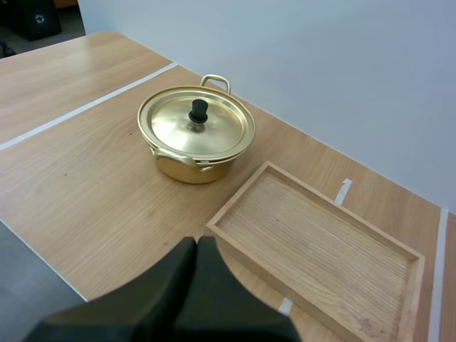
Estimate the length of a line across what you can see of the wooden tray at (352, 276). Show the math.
Actual size ≈ 25.9 cm
Opposite edges: (227, 201), (415, 317)
Size in pixels = √((415 - 227)² + (317 - 201)²) = 221 px
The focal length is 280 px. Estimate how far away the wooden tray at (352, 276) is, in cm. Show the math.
Depth = focal length · actual size / size in pixels = 280 · 25.9 / 221 = 32.8 cm
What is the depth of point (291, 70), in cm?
48.9
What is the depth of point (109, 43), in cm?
63.7
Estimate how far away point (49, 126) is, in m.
0.437
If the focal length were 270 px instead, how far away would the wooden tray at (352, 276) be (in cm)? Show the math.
Depth = focal length · actual size / size in pixels = 270 · 25.9 / 221 = 31.6 cm
